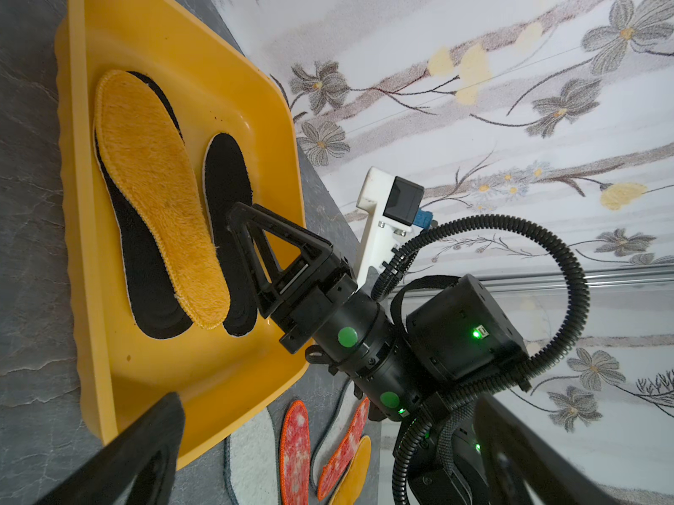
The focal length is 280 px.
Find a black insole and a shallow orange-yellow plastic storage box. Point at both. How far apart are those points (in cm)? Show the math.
Black insole: at (227, 186), depth ≈ 34.3 cm
Shallow orange-yellow plastic storage box: at (227, 374), depth ≈ 32.2 cm
Difference in the image plane ≈ 20.6 cm
Depth difference = 34.3 - 32.2 = 2.1 cm
Total distance = √(difference in the image plane² + depth difference²) = √(20.6² + 2.1²) = 20.7 cm
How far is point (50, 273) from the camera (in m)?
0.20
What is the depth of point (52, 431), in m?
0.20
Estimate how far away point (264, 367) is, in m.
0.35
